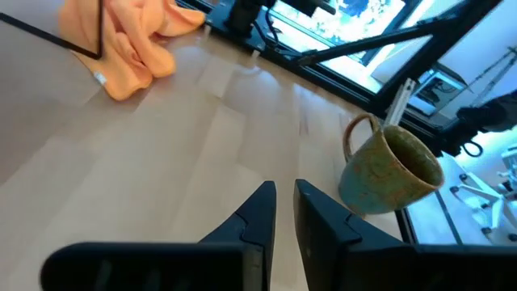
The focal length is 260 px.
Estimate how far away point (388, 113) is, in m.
0.575
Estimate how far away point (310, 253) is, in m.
0.086
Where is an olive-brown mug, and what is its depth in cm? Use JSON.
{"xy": [388, 168], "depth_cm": 30.8}
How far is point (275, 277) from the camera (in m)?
0.269
